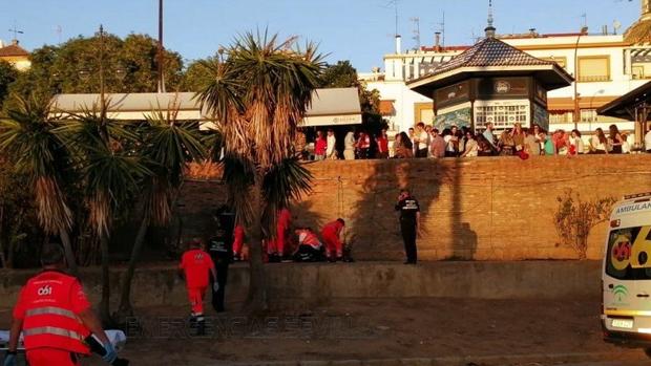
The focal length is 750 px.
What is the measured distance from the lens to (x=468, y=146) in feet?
65.8

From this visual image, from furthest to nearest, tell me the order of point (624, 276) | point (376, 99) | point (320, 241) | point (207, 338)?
point (376, 99)
point (320, 241)
point (207, 338)
point (624, 276)

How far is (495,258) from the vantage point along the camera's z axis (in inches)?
741

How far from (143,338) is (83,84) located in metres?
30.2

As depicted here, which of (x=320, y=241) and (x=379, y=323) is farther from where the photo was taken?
(x=320, y=241)

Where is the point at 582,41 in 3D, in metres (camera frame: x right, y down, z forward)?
(22.82, -12.60, 66.94)

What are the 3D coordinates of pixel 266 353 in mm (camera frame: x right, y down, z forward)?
(-911, 2628, 11562)

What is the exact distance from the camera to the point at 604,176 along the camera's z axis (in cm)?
1895

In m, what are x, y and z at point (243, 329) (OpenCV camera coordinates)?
(-1.44, 2.58, 13.20)

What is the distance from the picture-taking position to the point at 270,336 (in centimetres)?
1273

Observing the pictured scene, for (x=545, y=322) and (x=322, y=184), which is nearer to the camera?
(x=545, y=322)

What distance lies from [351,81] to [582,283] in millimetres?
33605

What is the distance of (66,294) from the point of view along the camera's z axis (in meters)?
5.80

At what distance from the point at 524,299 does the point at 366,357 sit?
20.0 feet

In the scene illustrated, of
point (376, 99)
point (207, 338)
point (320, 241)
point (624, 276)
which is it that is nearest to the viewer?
point (624, 276)

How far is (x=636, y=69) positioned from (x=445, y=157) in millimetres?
53775

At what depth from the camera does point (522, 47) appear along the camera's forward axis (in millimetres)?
67438

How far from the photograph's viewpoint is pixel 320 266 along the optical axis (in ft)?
53.1

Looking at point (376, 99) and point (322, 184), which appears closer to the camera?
point (322, 184)

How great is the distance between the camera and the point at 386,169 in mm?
19359

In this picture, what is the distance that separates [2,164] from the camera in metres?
15.4

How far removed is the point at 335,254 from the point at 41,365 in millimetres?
12318

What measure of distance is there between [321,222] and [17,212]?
23.8 ft
